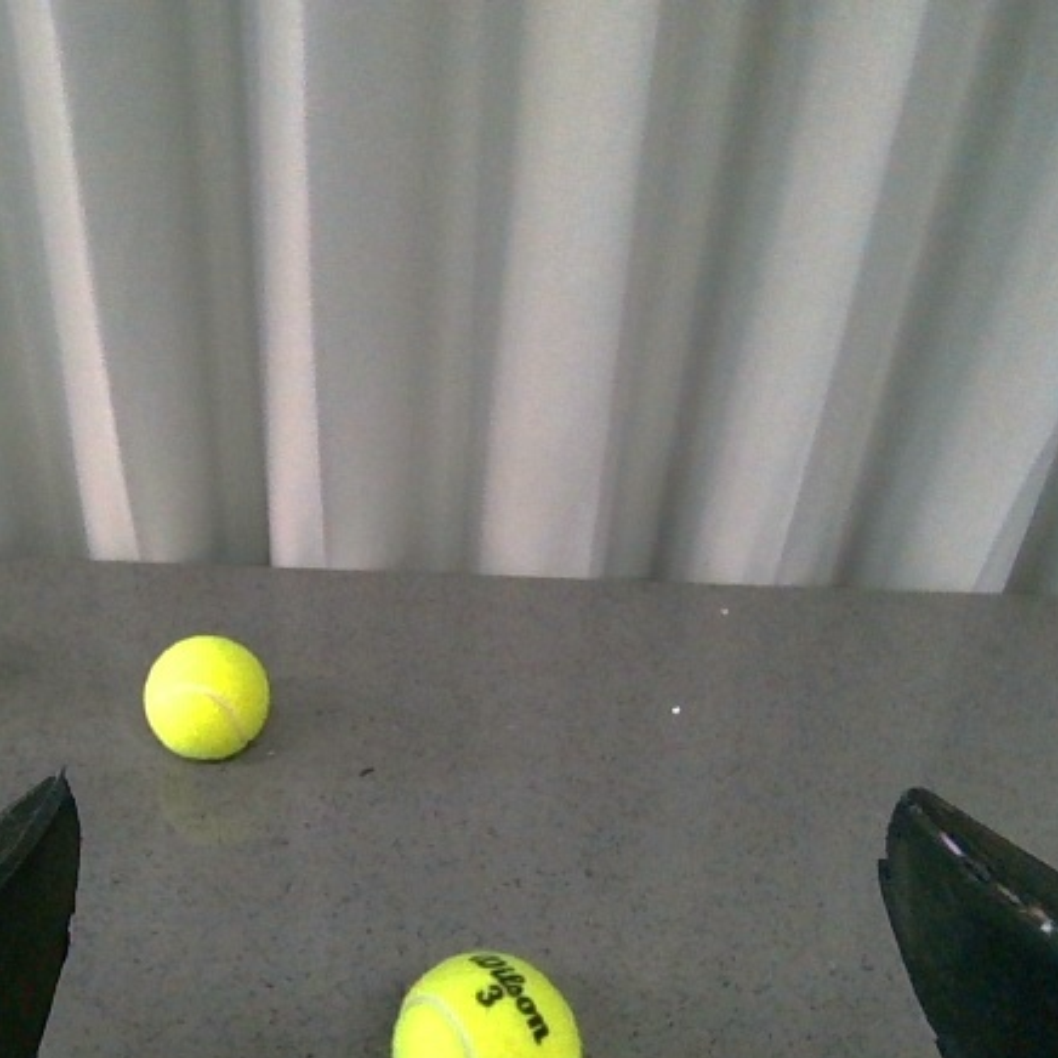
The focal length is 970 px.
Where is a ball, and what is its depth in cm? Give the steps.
Pixel: (486, 1044)
Endpoints: (394, 1054), (581, 1054)
Size in pixels = 581 − 394 = 187 px
Real size ≈ 6.5 cm
Distance = focal length × real size ÷ size in pixels = 970 × 6.5 ÷ 187 = 33.7 cm
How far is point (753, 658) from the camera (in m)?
0.632
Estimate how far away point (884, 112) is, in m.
0.556
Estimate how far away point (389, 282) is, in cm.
63.0
